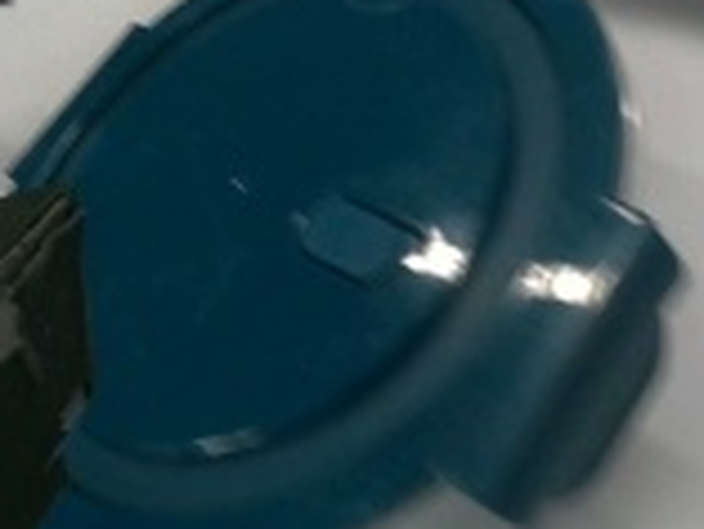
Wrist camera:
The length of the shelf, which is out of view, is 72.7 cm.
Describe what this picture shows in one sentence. A blurry close-up shows a shiny blue plastic lid with side clips on a pale surface, with a dark, rough-edged object at the left edge.
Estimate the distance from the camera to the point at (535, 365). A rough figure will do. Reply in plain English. I'd estimate 144 millimeters.
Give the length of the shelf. The shelf is 72.7 cm long.
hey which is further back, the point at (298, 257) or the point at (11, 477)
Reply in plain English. The point at (298, 257) is farther.
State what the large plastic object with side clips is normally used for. Sealing a food container
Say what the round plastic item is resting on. A pale surface
